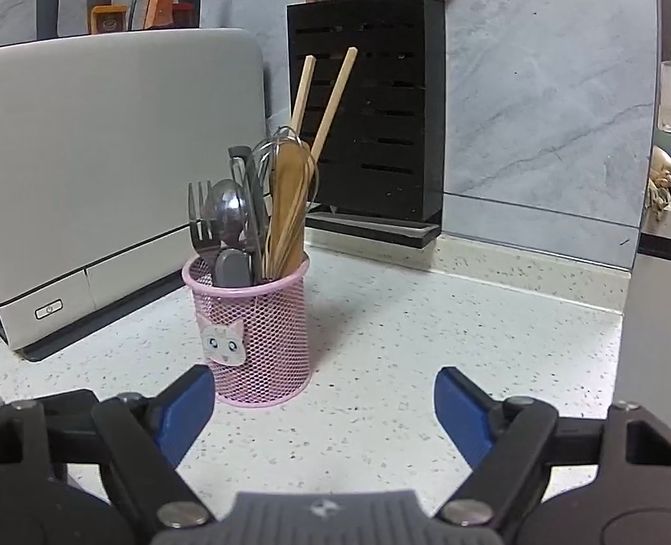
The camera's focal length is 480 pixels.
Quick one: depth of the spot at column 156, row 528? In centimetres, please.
5.3 cm
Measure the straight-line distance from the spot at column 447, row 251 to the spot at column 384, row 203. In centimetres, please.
8.9 cm
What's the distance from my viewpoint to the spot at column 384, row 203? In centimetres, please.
49.2 cm
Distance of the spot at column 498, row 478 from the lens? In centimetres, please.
6.7 cm
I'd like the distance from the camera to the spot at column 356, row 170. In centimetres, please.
49.5 cm
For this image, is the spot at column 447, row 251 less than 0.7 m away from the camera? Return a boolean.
true
